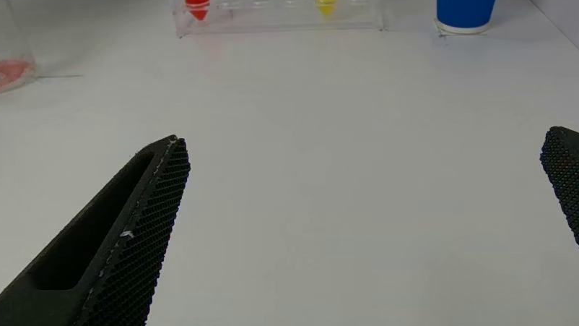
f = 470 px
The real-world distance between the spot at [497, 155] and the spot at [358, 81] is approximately 15.3 cm.
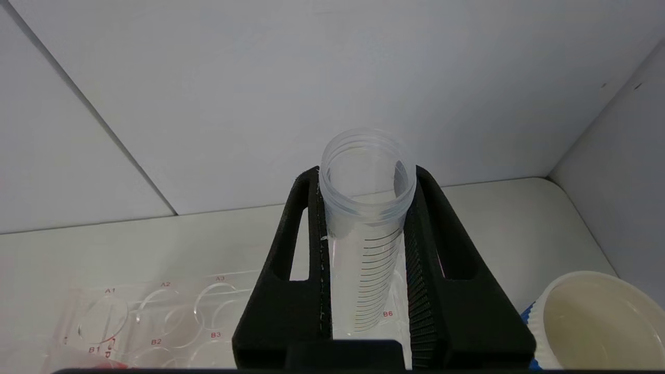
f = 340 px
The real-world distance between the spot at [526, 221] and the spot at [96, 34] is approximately 37.6 cm.
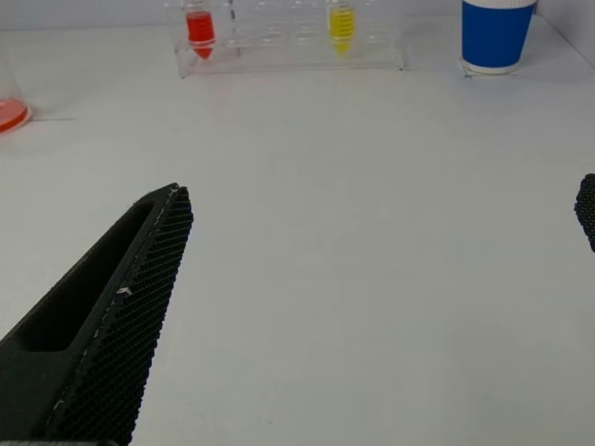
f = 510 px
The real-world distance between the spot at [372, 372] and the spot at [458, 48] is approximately 43.8 cm.
